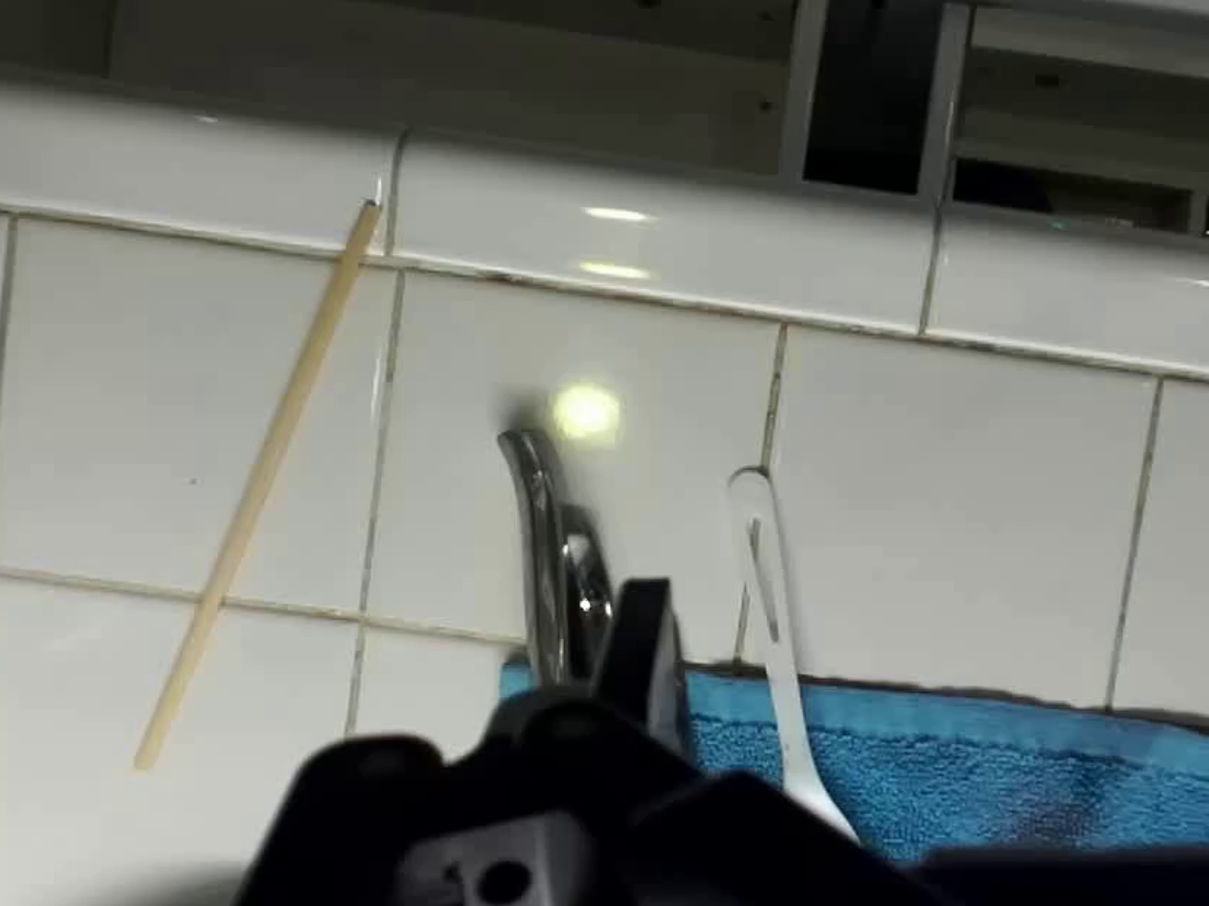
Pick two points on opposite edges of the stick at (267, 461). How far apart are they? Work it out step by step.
True size ~ 17.9 cm
Edge pixels: (143, 769), (373, 203)
Apparent size = sqrt((373 - 143)**2 + (769 - 203)**2) = 611 px
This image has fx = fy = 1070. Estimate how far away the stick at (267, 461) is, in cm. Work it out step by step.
Distance = focal length * true size / apparent size = 1070 * 17.9 / 611 = 31.3 cm
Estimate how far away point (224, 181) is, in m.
0.305
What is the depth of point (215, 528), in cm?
31.1
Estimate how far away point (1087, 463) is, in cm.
31.0
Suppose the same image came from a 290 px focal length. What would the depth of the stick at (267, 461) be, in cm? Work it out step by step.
Distance = focal length * true size / apparent size = 290 * 17.9 / 611 = 8.5 cm
